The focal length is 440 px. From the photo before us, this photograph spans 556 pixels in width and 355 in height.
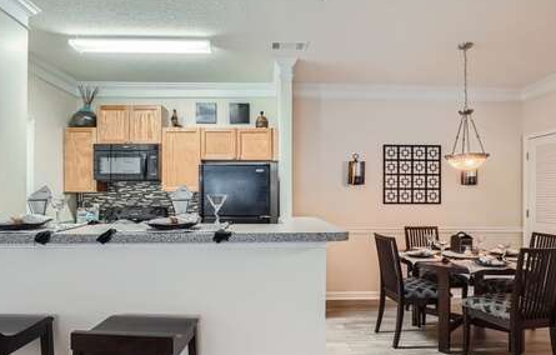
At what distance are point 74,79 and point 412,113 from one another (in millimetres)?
4032

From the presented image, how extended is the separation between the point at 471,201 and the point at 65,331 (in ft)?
15.8

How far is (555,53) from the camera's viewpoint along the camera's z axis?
414 centimetres

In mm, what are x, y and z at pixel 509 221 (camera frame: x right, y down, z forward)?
(2866, 554, 5464)

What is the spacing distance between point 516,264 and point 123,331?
279cm

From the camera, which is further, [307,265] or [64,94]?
[64,94]

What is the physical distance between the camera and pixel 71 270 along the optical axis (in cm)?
205

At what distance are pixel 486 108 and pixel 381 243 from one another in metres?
2.73

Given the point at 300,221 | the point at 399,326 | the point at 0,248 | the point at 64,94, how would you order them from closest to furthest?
1. the point at 0,248
2. the point at 300,221
3. the point at 399,326
4. the point at 64,94

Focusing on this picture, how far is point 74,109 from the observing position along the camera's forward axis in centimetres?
525

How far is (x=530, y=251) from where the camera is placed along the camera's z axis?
302 centimetres

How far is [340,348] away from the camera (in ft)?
11.8

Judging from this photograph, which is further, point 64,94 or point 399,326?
point 64,94

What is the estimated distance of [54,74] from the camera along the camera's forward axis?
4.67 metres

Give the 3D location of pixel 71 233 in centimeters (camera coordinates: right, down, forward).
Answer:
(-93, 25, 197)

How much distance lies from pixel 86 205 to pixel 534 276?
463cm

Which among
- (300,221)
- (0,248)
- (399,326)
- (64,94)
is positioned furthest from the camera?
(64,94)

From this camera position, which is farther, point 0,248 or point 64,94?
point 64,94

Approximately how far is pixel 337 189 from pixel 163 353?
393 centimetres

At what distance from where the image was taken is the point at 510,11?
3.19 meters

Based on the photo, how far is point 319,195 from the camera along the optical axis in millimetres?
5302

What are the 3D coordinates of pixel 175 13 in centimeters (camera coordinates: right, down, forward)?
(-75, -119, 323)

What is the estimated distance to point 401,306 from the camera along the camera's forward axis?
3.68 meters
